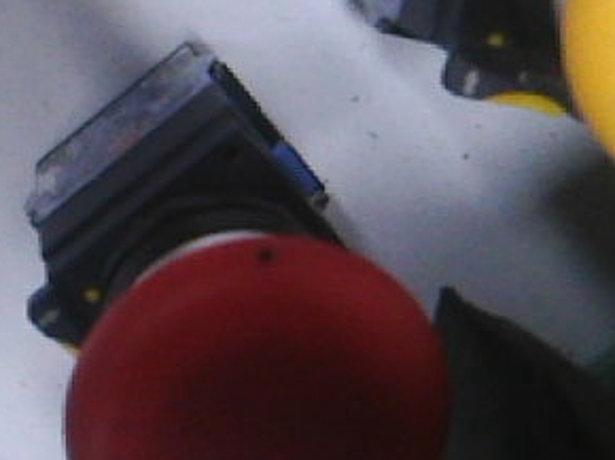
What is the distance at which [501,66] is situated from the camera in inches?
5.33

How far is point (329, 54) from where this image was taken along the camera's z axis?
17.1cm

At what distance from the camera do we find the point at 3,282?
0.17 metres

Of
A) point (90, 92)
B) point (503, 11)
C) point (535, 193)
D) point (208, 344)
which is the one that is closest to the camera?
point (208, 344)

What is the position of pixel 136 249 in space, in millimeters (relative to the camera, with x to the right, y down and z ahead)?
(-22, 3, 133)

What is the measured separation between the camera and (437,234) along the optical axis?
189mm

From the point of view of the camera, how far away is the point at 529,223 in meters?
0.19

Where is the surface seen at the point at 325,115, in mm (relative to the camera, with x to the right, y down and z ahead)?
(3, -19, 175)

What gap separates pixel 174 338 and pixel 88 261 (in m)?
0.04

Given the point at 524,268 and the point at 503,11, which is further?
the point at 524,268

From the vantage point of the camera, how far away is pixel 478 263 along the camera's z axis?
19.3cm

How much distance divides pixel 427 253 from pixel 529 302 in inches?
0.89

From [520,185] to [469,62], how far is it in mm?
58

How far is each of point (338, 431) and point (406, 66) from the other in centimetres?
8.6

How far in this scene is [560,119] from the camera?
18.6 cm

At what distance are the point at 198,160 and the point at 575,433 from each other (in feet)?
0.20

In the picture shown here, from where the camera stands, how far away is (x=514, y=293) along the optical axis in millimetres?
197

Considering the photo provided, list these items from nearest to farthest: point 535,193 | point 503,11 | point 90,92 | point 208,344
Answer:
point 208,344 < point 503,11 < point 90,92 < point 535,193

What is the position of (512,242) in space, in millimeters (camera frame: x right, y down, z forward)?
(36, 2, 193)

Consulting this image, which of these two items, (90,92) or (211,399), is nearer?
(211,399)

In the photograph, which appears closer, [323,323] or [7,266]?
[323,323]

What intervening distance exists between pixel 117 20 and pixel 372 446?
0.273 ft

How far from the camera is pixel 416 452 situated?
108mm
